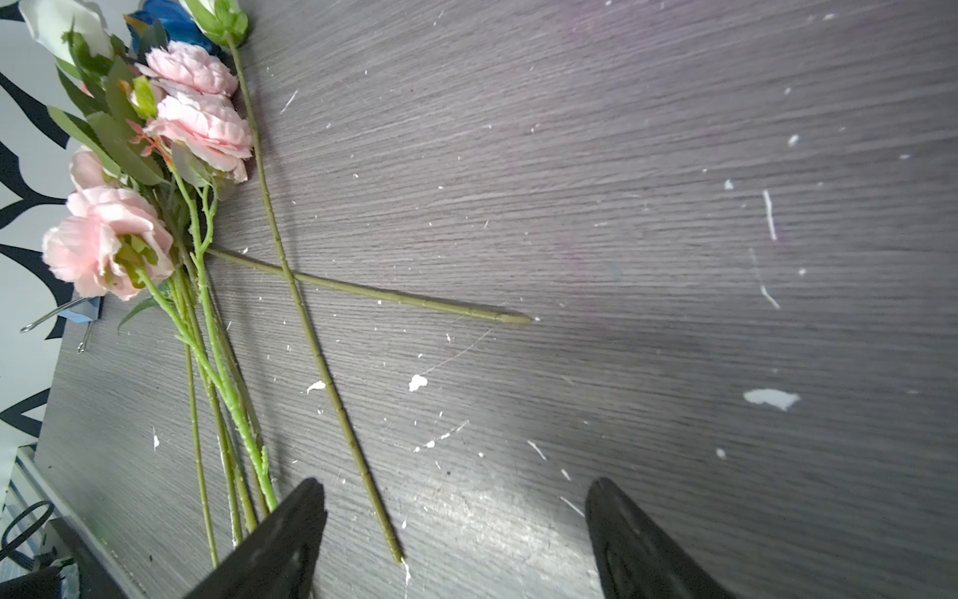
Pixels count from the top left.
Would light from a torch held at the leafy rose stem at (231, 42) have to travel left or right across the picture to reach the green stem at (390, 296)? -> right
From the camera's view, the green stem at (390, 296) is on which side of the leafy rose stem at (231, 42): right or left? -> right
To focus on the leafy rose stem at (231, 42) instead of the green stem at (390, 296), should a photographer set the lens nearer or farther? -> farther
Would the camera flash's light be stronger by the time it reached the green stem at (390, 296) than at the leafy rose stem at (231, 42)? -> yes
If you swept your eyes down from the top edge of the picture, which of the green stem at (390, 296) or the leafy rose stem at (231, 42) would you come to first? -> the leafy rose stem
